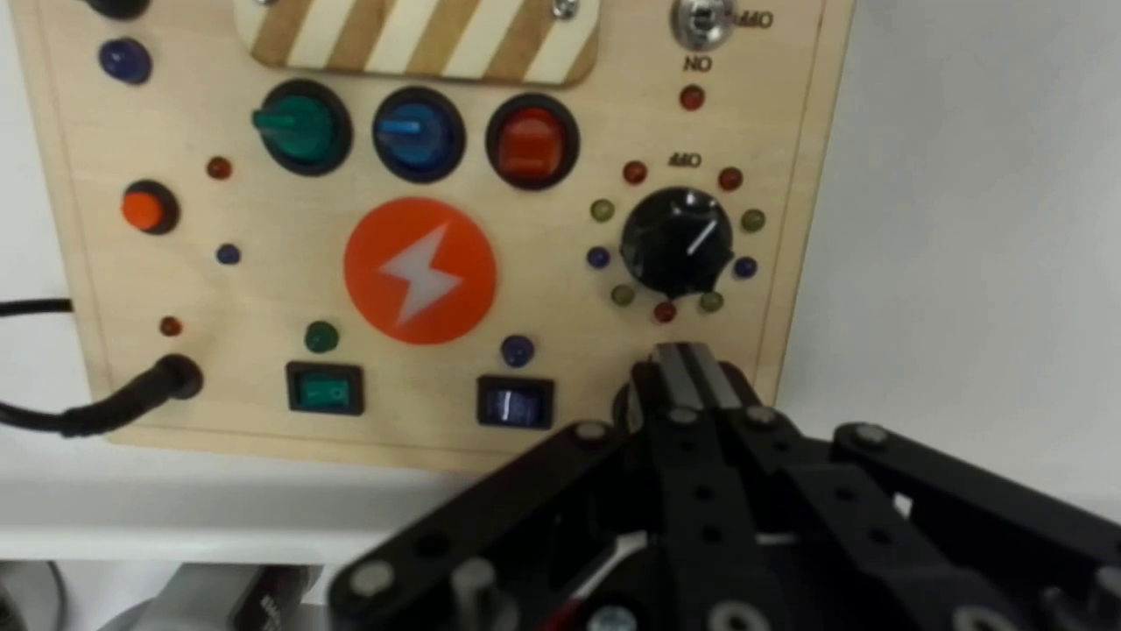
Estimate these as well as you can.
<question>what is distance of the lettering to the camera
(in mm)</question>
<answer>144 millimeters</answer>
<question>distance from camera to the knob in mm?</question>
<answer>150 millimeters</answer>
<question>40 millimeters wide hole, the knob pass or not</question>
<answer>yes</answer>
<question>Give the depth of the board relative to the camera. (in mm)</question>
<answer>162 millimeters</answer>
